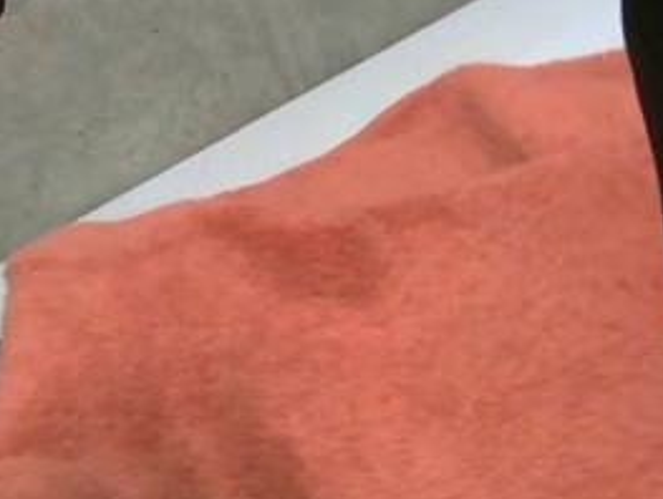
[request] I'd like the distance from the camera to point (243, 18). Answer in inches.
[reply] 27.2 in
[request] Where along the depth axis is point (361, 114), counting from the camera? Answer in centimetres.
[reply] 61.4 cm
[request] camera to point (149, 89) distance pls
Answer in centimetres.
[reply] 67.3 cm
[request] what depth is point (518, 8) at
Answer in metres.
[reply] 0.684 m
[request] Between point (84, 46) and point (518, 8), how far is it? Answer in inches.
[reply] 11.5 in
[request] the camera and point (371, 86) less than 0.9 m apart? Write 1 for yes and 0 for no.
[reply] 1
